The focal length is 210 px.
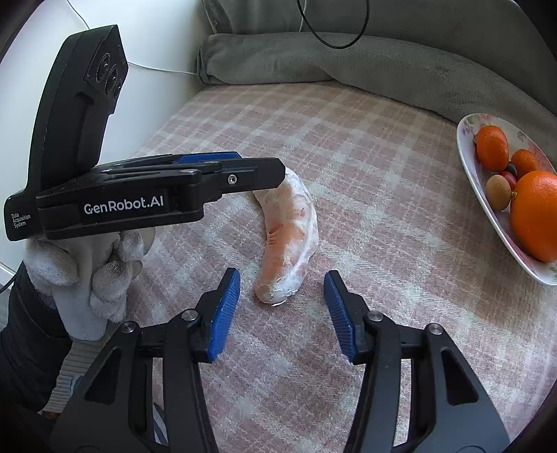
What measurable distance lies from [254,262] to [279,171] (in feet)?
0.207

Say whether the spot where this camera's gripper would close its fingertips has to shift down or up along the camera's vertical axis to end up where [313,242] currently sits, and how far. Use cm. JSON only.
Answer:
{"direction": "up", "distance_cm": 2.3}

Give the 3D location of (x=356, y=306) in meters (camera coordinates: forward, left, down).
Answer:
(0.085, -0.034, 0.038)

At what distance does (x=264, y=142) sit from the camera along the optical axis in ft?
0.686

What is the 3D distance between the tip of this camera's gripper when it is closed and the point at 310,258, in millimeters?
24

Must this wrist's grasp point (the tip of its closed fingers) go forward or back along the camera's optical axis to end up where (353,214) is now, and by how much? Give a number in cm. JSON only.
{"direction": "forward", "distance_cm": 1.9}

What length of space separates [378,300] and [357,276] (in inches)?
0.83

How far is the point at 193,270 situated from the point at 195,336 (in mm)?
92

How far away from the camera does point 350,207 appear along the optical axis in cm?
15.1

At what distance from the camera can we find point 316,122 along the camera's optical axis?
0.206 metres

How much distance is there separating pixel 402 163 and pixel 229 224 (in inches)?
6.05

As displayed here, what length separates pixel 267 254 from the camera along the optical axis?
13.3cm

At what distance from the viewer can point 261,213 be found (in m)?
0.165

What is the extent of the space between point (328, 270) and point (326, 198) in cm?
5.6

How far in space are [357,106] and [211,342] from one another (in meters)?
0.252

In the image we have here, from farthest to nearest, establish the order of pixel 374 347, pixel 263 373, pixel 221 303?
pixel 263 373, pixel 221 303, pixel 374 347

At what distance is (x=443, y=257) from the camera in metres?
0.115

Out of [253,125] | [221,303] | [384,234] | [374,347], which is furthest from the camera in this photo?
[253,125]

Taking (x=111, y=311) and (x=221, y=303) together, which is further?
(x=111, y=311)

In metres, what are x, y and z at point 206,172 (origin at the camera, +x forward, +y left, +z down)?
(0.095, 0.034, -0.022)

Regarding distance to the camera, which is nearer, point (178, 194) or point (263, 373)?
point (178, 194)

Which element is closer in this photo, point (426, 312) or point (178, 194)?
point (178, 194)

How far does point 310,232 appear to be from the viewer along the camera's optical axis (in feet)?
0.424

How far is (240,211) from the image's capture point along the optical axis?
0.558ft

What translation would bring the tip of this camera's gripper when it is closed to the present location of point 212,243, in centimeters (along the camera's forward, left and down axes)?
(3.1, 5.3, -1.9)

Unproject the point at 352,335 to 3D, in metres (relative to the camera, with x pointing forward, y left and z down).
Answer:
(0.069, -0.027, 0.043)

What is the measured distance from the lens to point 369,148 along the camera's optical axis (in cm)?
17.5
